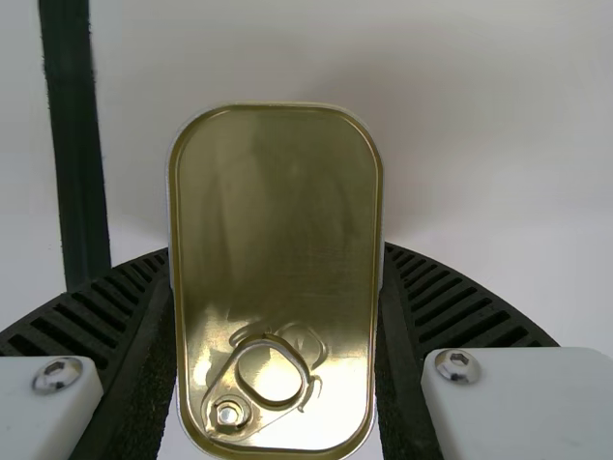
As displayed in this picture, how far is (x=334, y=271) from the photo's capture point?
0.094 meters

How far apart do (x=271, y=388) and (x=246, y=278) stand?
3.1cm

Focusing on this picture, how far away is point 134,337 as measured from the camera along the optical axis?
3.10 inches

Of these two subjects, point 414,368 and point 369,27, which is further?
point 369,27

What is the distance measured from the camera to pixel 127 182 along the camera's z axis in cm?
14.8

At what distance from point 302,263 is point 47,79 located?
5.04 inches

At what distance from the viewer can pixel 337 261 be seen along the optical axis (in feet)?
0.307

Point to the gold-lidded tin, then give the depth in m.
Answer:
(277,220), 0.093 m

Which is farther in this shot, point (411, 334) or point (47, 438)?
point (411, 334)

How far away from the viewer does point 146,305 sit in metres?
0.088

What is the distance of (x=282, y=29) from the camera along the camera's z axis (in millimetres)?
140

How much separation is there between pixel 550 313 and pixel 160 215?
0.532ft

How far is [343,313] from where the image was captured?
95 millimetres

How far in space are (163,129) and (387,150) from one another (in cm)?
8.6

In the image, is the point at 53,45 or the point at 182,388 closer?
the point at 182,388

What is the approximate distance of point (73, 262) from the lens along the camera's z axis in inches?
6.04

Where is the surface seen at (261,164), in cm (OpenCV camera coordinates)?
(-1.1, -1.6, 9.1)

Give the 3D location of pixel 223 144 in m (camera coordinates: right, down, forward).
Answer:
(-0.020, -0.020, 0.090)
